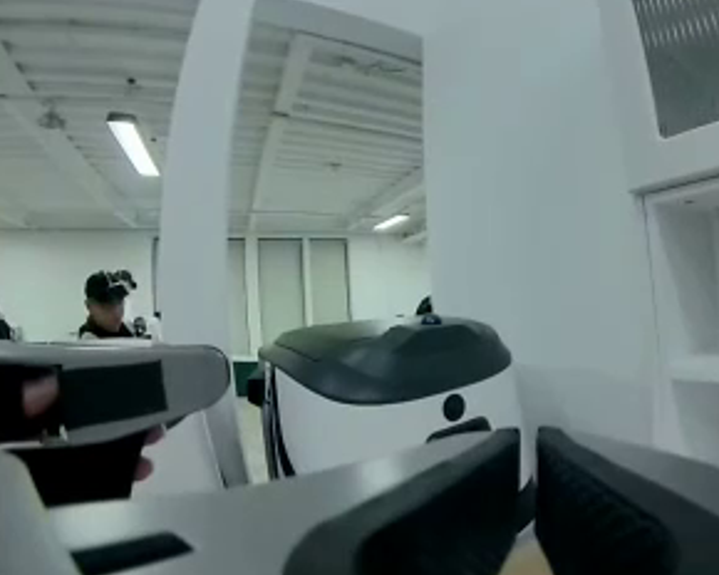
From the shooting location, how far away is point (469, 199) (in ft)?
4.125

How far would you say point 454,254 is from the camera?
1.381 meters

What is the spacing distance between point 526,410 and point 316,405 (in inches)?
25.49

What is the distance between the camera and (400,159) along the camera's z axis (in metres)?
3.833

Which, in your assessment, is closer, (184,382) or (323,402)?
(184,382)

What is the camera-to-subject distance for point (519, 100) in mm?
964

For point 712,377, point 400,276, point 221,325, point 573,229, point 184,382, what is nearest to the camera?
point 184,382

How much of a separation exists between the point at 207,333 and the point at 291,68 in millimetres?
1544

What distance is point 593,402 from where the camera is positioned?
2.533ft

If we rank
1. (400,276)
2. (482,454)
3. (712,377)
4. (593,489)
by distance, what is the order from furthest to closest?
(400,276) → (712,377) → (482,454) → (593,489)

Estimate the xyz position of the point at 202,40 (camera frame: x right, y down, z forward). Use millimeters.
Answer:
(-663, -881, 1334)

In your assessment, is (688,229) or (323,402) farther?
(323,402)

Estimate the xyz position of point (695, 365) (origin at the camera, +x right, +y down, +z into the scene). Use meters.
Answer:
(0.411, 0.117, 0.345)

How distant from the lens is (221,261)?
53.48 inches

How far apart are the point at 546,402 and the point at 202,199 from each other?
1279 mm

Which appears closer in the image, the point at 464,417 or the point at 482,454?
the point at 482,454

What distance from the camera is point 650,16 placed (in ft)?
1.060

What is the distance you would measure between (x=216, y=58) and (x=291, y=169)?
2878mm

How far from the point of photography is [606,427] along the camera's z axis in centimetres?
73.7

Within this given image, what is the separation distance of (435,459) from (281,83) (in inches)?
102.25

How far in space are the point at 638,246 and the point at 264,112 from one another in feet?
9.800

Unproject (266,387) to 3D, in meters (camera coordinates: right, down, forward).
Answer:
(-0.225, 0.233, 0.944)

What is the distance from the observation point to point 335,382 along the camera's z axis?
0.723 meters
